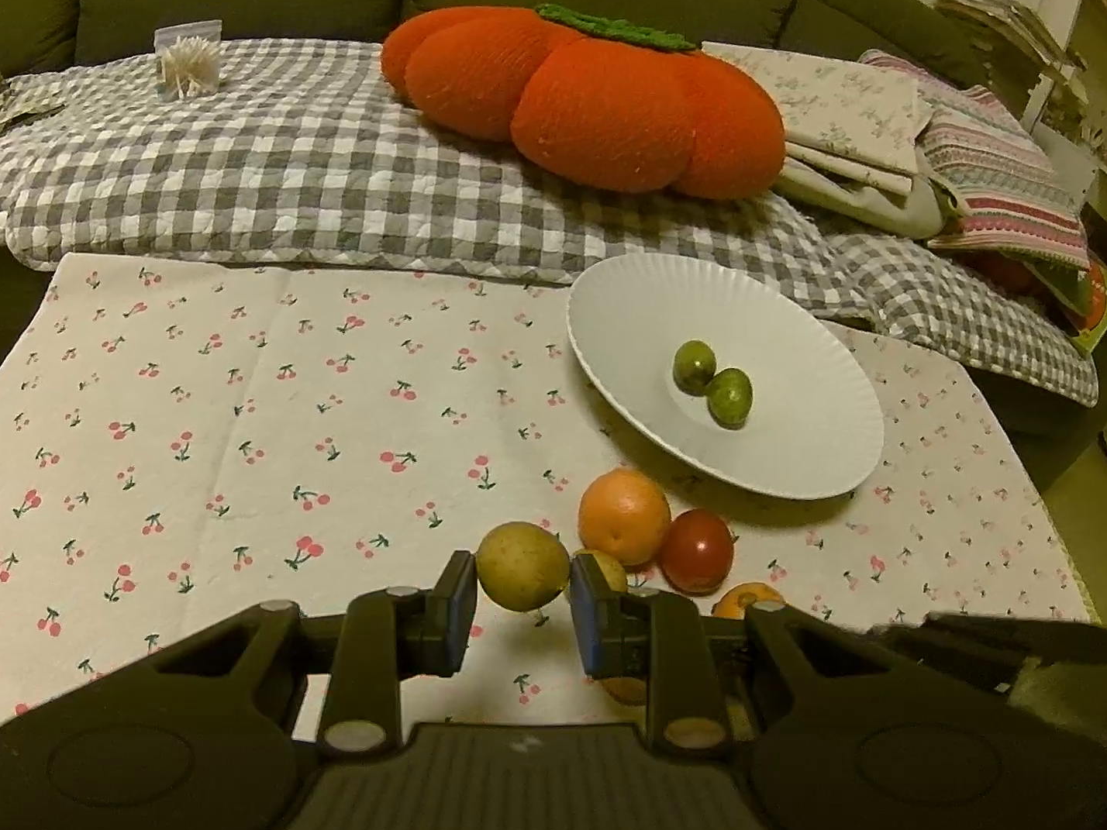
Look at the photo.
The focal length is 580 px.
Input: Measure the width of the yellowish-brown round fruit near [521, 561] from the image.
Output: 2.4 centimeters.
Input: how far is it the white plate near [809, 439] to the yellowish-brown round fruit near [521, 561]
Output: 25.2 centimeters.
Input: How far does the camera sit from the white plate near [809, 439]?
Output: 32.3 centimeters.
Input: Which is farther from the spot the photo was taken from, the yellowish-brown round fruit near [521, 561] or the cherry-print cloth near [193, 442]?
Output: The cherry-print cloth.
